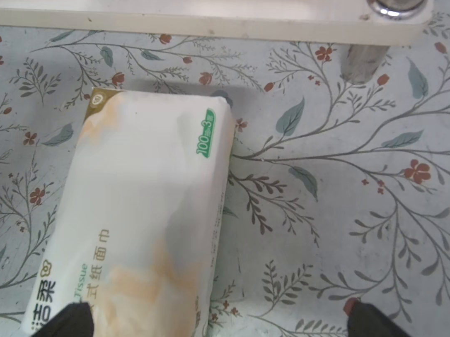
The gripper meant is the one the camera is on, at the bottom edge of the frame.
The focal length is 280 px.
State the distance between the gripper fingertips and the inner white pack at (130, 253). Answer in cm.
6.4 cm

